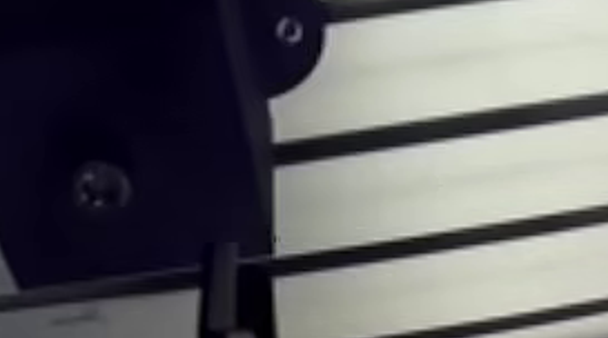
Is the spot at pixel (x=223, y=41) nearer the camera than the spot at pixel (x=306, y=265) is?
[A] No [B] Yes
B
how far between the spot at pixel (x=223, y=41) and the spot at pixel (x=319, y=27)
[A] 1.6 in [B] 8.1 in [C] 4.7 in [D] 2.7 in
D
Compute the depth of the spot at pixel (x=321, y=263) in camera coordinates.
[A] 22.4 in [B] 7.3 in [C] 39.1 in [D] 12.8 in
D
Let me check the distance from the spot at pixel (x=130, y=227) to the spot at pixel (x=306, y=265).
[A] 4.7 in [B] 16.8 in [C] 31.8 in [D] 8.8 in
A
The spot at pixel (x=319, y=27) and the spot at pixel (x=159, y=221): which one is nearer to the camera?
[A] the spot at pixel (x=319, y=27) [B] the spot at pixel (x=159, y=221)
B
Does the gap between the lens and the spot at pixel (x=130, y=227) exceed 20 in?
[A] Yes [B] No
B
